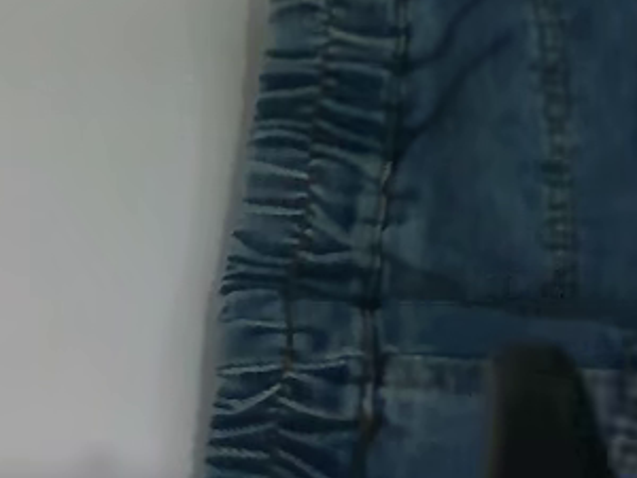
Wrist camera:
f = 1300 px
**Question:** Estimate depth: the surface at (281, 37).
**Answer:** roughly 0.364 meters

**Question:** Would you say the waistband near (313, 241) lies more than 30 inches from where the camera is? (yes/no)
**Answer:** no

